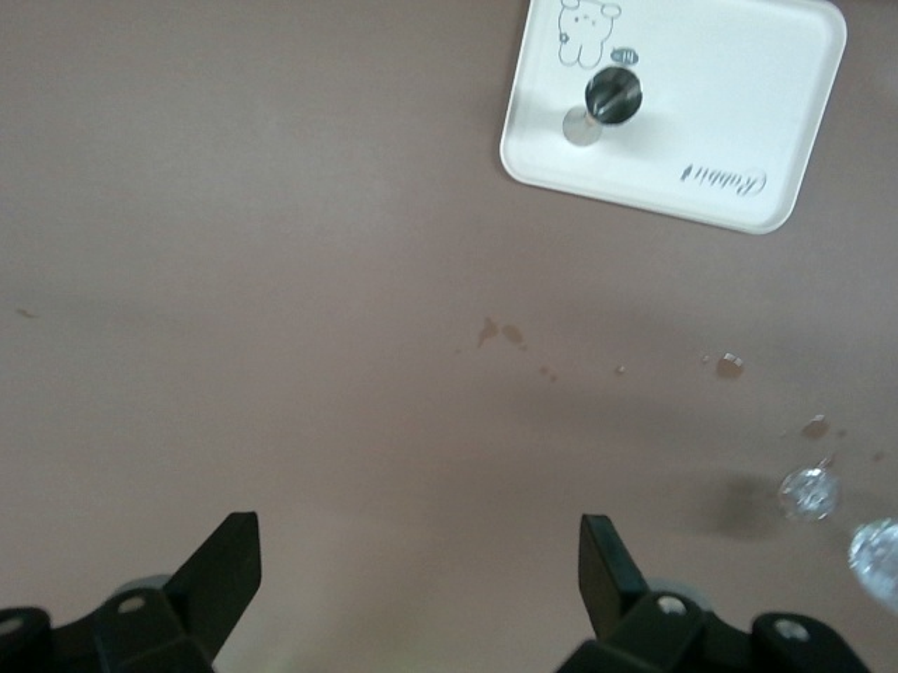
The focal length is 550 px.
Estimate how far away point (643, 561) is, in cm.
64.1
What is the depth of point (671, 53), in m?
0.536
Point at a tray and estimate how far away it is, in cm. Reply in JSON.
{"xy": [700, 126], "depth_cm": 54.8}
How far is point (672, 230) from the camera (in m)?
0.570
